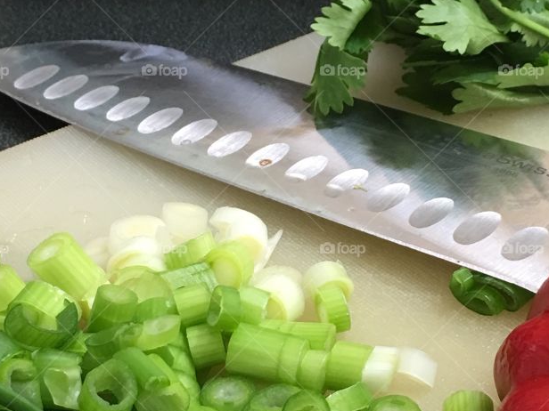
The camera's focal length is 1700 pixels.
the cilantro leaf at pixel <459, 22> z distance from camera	386 millimetres
